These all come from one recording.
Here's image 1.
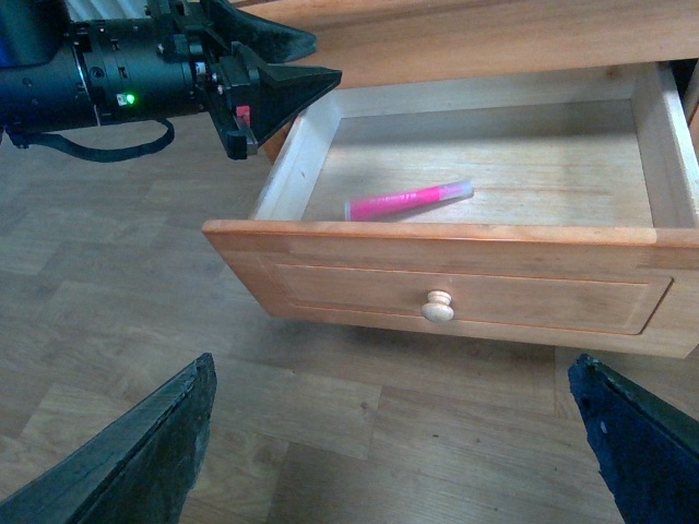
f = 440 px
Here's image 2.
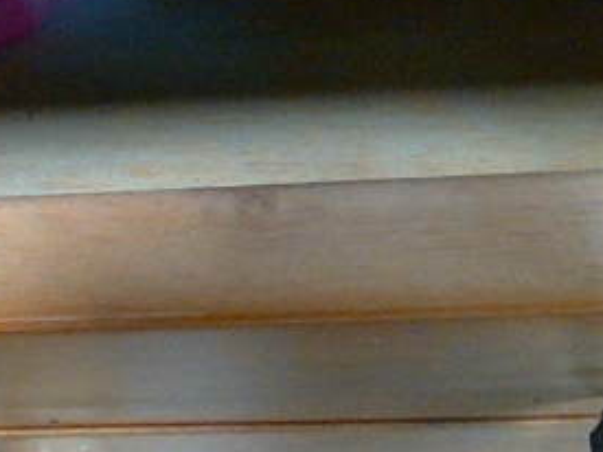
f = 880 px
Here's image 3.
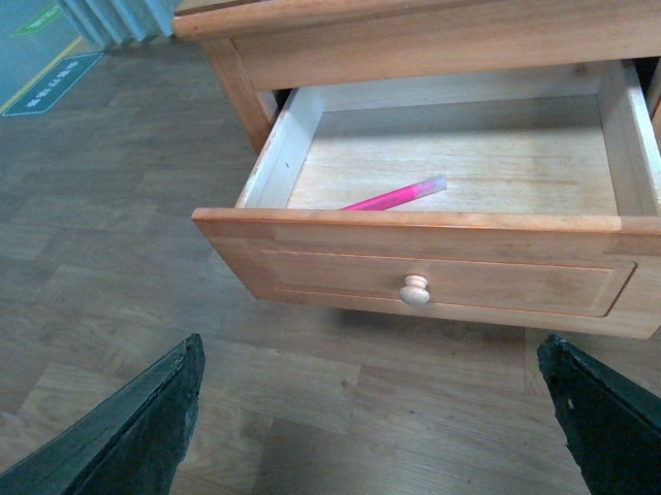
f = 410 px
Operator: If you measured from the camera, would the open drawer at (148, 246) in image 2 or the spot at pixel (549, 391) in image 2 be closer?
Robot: It looks like the open drawer at (148, 246) in image 2 is nearer.
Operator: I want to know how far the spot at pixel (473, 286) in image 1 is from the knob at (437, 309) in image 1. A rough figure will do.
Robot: The distance is about 3 cm.
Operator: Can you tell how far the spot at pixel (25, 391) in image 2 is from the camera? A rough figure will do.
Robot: About 10 cm from the camera.
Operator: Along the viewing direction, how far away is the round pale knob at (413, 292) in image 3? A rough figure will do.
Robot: That's 32 cm.
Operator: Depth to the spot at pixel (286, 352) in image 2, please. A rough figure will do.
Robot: That's 9 cm.
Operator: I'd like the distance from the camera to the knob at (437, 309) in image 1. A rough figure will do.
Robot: Estimated at 32 cm.
